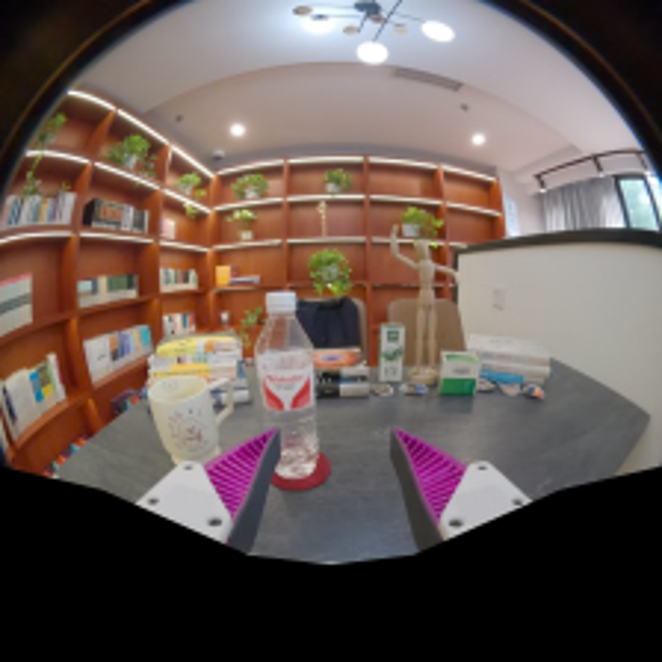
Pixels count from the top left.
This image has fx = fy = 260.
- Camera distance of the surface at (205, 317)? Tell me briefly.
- Its depth is about 8.2 feet.
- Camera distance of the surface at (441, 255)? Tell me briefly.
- Its depth is about 7.9 feet.
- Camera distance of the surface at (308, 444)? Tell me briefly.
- Its depth is about 0.9 feet.
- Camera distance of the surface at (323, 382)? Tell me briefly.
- Its depth is about 1.7 feet.
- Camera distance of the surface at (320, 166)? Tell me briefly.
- Its depth is about 7.5 feet.
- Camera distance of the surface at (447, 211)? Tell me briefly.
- Its depth is about 7.6 feet.
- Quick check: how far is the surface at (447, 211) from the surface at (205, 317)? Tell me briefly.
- I get 9.2 feet.
